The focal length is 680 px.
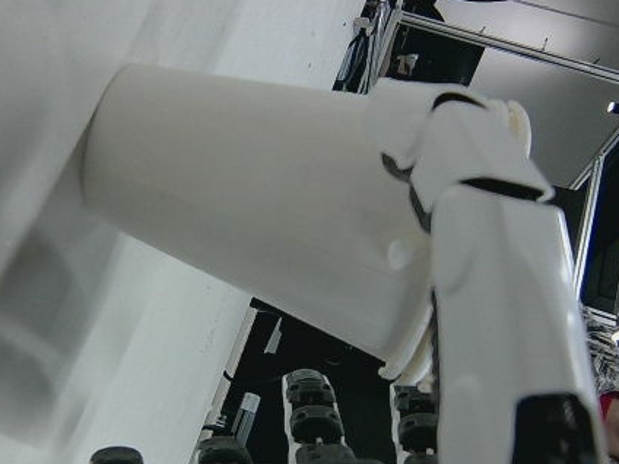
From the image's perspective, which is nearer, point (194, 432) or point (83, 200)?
point (83, 200)

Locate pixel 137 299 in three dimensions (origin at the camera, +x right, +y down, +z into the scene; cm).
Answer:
(-7.5, 3.0, 29.1)

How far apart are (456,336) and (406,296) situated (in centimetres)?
9.0

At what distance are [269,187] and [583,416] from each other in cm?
11.7

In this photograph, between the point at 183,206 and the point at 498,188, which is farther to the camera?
the point at 183,206

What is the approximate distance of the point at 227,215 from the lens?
18.4 cm

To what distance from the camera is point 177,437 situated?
1.560 ft

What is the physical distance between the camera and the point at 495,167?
9.3 centimetres

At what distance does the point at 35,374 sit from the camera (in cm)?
20.9

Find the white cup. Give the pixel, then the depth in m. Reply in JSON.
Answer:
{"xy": [247, 194], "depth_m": 0.182}

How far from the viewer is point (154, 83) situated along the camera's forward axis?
0.668 feet

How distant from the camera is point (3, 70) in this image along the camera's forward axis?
149mm

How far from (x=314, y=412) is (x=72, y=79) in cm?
11.1

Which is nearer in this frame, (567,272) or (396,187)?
(567,272)

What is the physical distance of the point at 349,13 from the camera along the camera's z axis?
2.301ft

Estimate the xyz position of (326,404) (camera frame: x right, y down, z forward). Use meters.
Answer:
(0.005, 0.049, 0.189)

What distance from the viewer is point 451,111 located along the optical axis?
0.103 m

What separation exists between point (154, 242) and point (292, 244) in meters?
0.052
